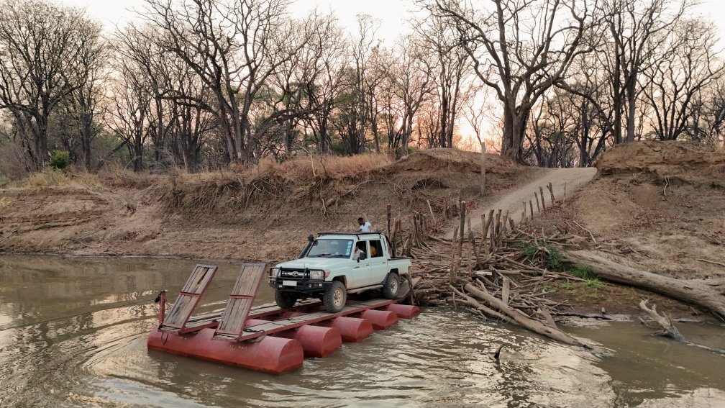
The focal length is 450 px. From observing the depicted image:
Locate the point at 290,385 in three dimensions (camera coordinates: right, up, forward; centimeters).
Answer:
(-108, -274, 681)

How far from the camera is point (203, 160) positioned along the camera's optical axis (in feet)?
183

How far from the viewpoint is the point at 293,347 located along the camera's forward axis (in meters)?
7.45

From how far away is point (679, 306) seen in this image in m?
11.7

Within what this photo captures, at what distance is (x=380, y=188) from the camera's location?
26.6 m

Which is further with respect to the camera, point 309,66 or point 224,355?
point 309,66

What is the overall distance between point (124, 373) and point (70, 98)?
36835 millimetres

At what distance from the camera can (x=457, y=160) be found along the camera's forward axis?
89.0 feet

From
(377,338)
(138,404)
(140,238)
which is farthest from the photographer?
(140,238)

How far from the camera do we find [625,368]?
7750 millimetres

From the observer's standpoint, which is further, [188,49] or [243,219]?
[188,49]

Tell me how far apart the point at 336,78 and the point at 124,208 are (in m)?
20.5

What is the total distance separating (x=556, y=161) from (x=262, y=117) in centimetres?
3457

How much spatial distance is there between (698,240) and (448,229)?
973cm

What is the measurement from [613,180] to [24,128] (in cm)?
4566

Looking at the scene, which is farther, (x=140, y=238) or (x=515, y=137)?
(x=515, y=137)

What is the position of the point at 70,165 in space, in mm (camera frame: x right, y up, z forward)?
(-22054, 2875, 34031)

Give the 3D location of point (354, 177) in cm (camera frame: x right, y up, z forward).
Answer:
(-50, 161, 2734)

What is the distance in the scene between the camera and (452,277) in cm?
1245

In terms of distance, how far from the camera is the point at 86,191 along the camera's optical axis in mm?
29984

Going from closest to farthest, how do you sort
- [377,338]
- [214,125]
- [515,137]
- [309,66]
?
1. [377,338]
2. [515,137]
3. [309,66]
4. [214,125]

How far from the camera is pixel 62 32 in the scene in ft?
107

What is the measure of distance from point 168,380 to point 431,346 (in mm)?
4696
